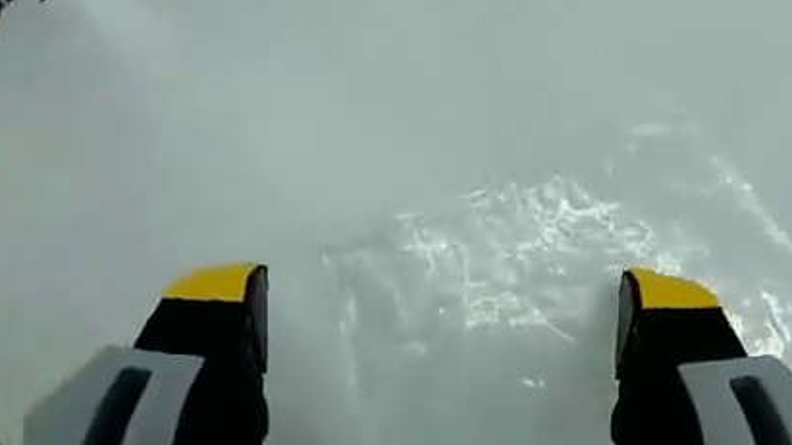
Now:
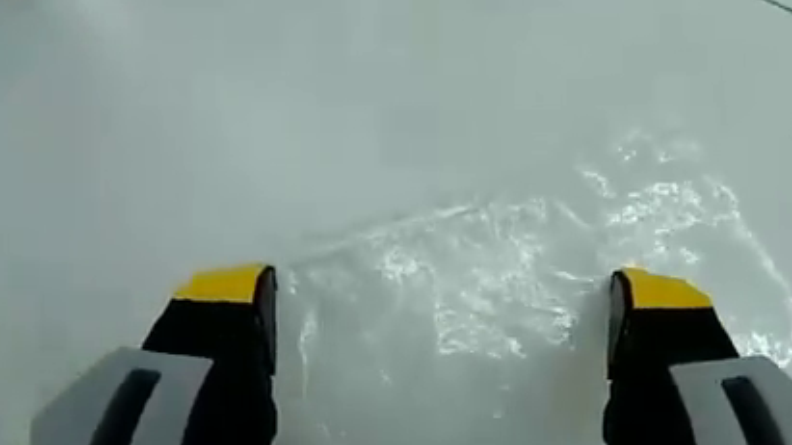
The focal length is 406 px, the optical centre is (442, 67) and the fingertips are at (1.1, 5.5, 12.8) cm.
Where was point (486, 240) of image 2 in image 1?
[500, 237]
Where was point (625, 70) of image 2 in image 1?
[638, 64]
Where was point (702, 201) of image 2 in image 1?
[713, 190]
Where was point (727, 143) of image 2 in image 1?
[738, 132]
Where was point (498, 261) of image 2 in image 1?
[511, 256]
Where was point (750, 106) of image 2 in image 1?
[761, 94]
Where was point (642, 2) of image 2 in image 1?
out of view
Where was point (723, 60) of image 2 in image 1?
[734, 49]
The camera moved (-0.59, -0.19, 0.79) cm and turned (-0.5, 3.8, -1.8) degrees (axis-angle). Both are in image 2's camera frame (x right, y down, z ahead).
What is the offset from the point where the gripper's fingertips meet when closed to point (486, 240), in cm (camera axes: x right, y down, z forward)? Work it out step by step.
Match in image 1: (500, 237)
Lens distortion: small
Without the rotation = (500, 237) rotated by (0.5, -3.8, 1.8) degrees = (467, 233)
Shift in x = 467 - 486 = -19 px
Pixels from centre = 467 - 442 = 25 px
Depth = (focal length · move right - pixels from centre · move ahead) / shift = (406 · (-0.59) - 25 · 0.79) / (-19) = (-239.54 - 19.75) / (-19) = -259.29 / (-19) = 13.6 cm
Right of the camera ≈ 1.6 cm
Down from the camera ≈ 6.3 cm
From the fingertips = (right, down, depth) - fingertips = (1.6, 6.3, 13.6) - (1.1, 5.5, 12.8) = (0.5, 0.8, 0.8) cm
Is that point where the fingertips would close? maybe
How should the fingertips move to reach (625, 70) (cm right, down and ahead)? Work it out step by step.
Match in image 1: (638, 64)
Lens distortion: too large to triangulate
Estimated depth ≈ 20.7 cm
Right of the camera ≈ 10.0 cm
Down from the camera ≈ 0.2 cm
From the fingertips = (right, down, depth) - fingertips = (10.0, 0.2, 20.7) - (1.1, 5.5, 12.8) = (8.9, -5.3, 7.9) cm
Is that point where the fingertips would close? no
